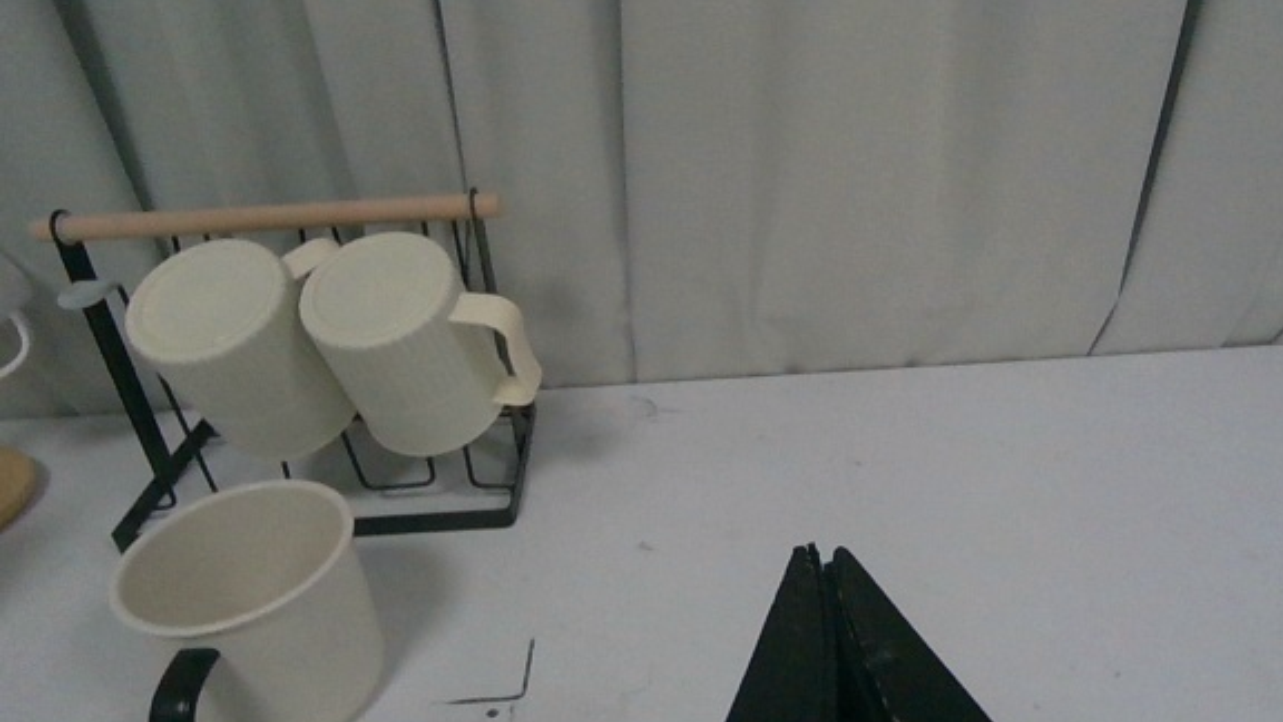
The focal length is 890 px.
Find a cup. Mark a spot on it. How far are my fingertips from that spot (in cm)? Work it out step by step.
Where the fingertips would meet: pixel (784, 564), depth ≈ 10.0 cm
Cup: pixel (206, 600), depth ≈ 39.9 cm
Ahead = object depth − fingertip depth = 39.9 − 10.0 = 29.9 cm
Right of the fingertips ≈ -23.9 cm
Down from the fingertips ≈ 8.4 cm
Straight-line distance = √(ahead² + right² + down²) = √(29.9² + (-23.9)² + 8.4²) = 39.2 cm
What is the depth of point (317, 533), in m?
0.408
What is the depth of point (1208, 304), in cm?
63.2
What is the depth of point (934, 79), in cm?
51.2
